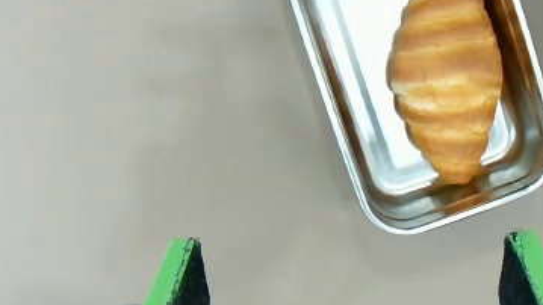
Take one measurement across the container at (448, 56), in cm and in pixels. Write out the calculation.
Actual size: about 13.2 cm
Endpoints: (322, 99), (526, 31)
Size in the image = sqrt((526 - 322)^2 + (99 - 31)^2) = 215 px
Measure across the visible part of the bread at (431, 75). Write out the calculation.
Actual size: about 6.9 cm
Endpoints: (390, 87), (499, 56)
Size in the image = sqrt((499 - 390)^2 + (87 - 56)^2) = 113 px
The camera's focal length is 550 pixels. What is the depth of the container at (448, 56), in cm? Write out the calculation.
Depth = focal length * actual size / size in the image = 550 * 13.2 / 215 = 33.8 cm
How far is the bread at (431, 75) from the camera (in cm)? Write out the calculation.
Depth = focal length * actual size / size in the image = 550 * 6.9 / 113 = 33.6 cm
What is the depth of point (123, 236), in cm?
37.3
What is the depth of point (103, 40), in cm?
35.8
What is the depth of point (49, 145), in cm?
36.5
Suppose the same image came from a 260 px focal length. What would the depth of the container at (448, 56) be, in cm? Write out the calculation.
Depth = focal length * actual size / size in the image = 260 * 13.2 / 215 = 16.0 cm
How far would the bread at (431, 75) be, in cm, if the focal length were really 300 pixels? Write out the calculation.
Depth = focal length * actual size / size in the image = 300 * 6.9 / 113 = 18.3 cm
